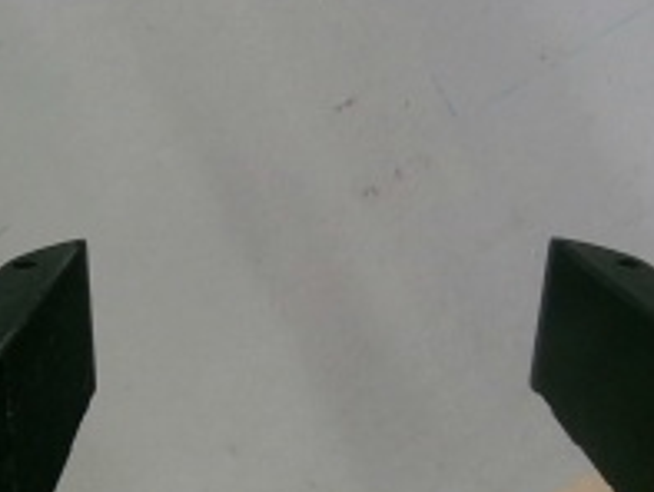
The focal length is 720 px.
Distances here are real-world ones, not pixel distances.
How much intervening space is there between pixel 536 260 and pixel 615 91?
0.186ft

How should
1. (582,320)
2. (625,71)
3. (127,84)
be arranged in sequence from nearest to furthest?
(582,320) → (127,84) → (625,71)

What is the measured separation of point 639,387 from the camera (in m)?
0.09

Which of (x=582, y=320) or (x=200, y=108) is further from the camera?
(x=200, y=108)

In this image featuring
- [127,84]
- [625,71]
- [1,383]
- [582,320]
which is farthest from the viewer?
[625,71]

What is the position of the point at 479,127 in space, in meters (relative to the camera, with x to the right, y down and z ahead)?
(0.046, -0.036, 0.226)

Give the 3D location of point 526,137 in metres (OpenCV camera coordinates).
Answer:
(0.060, -0.033, 0.228)

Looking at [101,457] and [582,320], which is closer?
[582,320]

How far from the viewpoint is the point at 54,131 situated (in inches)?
8.19

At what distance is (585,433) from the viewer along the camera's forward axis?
0.10 metres

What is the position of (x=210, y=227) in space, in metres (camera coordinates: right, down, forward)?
(-0.036, -0.006, 0.217)

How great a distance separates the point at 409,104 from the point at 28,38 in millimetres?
115

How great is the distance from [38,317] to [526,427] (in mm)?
192

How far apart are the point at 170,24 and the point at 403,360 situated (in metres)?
0.12

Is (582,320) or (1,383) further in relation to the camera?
(582,320)

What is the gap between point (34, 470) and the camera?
0.251 feet

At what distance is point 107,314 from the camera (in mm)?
215

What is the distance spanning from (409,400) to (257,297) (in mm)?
58

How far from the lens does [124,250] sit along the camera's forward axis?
0.703 ft

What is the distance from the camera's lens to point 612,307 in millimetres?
90

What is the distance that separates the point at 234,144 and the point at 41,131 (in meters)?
0.06

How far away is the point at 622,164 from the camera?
0.23 m

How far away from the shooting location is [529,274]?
0.23m
